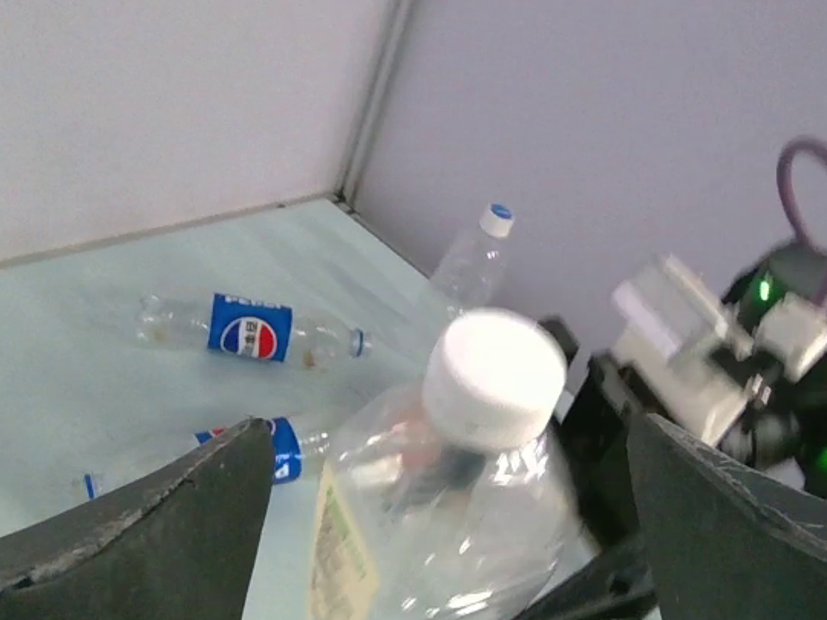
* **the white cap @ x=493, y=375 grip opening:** 1.5 inches
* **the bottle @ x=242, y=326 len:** 9.1 inches
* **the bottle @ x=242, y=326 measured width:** 2.2 inches
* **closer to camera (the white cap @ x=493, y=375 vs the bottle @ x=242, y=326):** the white cap
